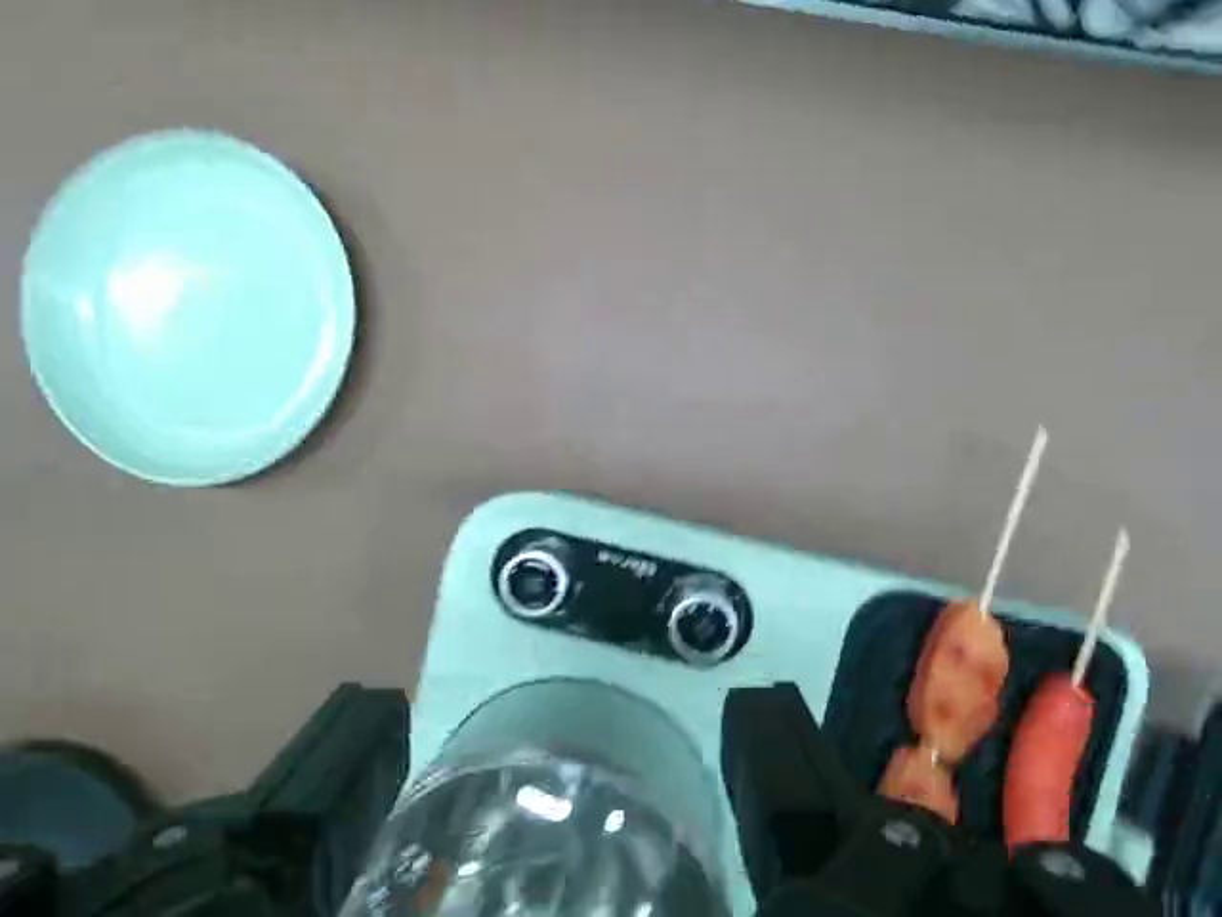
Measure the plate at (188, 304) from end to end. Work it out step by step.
Physical size ≈ 20.2 cm
Endpoints: (188, 130), (188, 484)
Size in the image = 484 - 130 = 354 px
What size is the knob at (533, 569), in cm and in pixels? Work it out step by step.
Physical size ≈ 3.6 cm
Endpoints: (533, 543), (533, 618)
Size in the image = 618 - 543 = 75 px
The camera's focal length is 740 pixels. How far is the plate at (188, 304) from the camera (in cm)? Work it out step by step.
Distance = focal length · physical size / size in the image = 740 · 20.2 / 354 = 42.2 cm
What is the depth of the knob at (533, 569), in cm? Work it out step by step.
Distance = focal length · physical size / size in the image = 740 · 3.6 / 75 = 35.5 cm
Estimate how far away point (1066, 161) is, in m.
0.398
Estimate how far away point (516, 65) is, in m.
0.418
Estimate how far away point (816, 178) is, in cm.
40.8
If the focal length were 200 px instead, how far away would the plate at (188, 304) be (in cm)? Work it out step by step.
Distance = focal length · physical size / size in the image = 200 · 20.2 / 354 = 11.4 cm
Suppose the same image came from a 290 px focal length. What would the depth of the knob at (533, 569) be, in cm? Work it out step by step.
Distance = focal length · physical size / size in the image = 290 · 3.6 / 75 = 13.9 cm
